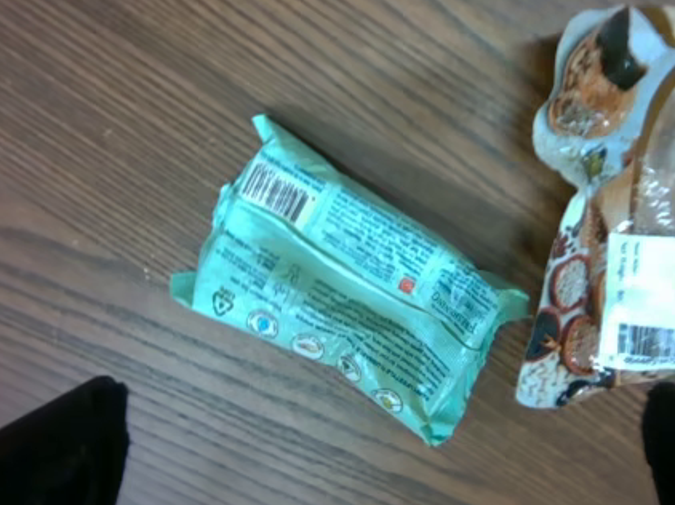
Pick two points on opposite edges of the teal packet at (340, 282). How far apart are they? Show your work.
Real size ≈ 11.9 cm
Endpoints: (216, 205), (478, 368)
Size in the image = √((478 - 216)² + (368 - 205)²) = 309 px
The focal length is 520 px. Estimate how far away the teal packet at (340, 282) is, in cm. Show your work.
Distance from the camera = focal length · real size / size in the image = 520 · 11.9 / 309 = 20.0 cm
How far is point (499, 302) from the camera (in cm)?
18.5
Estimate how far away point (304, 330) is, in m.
0.194
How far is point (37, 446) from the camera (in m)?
0.071
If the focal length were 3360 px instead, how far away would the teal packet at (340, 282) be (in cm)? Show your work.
Distance from the camera = focal length · real size / size in the image = 3360 · 11.9 / 309 = 129.4 cm
